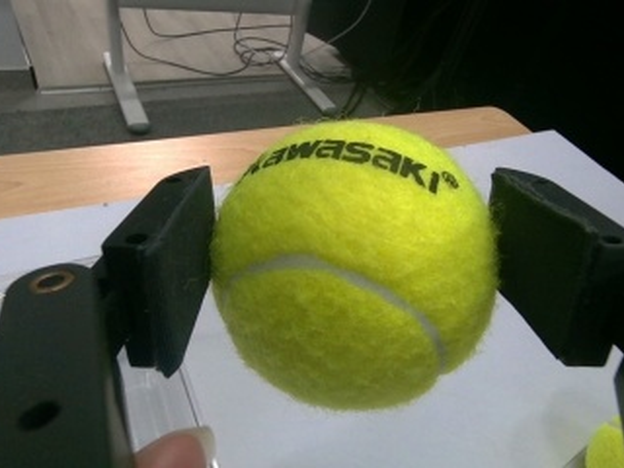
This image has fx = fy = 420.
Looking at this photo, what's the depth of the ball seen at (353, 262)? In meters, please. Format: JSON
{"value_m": 0.066}
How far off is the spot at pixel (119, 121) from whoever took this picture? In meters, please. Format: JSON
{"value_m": 1.530}
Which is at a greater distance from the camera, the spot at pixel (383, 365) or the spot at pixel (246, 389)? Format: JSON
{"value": "spot at pixel (246, 389)"}
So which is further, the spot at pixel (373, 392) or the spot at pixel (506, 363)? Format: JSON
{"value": "spot at pixel (506, 363)"}
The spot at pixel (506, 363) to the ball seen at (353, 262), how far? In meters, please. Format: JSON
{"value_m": 0.285}
